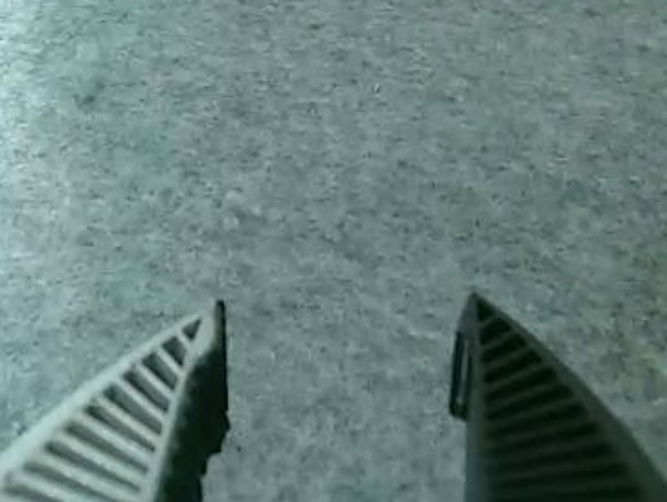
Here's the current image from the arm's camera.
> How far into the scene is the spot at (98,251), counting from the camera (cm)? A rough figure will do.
26cm.
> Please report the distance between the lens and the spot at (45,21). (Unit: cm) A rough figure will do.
34cm.
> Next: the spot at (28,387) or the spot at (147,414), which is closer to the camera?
The spot at (147,414).
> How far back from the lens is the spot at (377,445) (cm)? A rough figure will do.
23cm.
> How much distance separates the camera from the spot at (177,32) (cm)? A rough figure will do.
34cm.
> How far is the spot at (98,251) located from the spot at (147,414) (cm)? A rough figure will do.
17cm.
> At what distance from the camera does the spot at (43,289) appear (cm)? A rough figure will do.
25cm.
